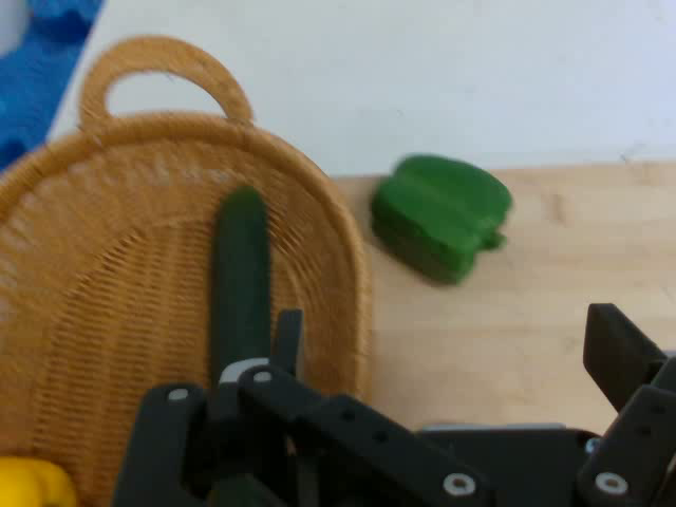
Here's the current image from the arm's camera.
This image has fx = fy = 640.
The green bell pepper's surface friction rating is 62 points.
Nearer to camera: the spot at pixel (437, 23), or the spot at pixel (214, 371)? -> The spot at pixel (214, 371) is closer.
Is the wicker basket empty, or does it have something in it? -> It has something in it.
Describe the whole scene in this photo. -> A round wicker basket with a looped handle sits on the left, holding a long dark green vegetable and something yellow near the bottom corner. A green bell pepper lies on a light wooden surface to the right, with a white area behind it. Black gripper parts fill the bottom of the view, and a bit of blue shows in the top left corner.
From the camera, how far is the cucumber at (240, 276)? (Unit: centimetres) -> Somewhere near 39.5cm.
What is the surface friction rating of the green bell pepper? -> The green bell pepper's surface friction rating is 62 points.
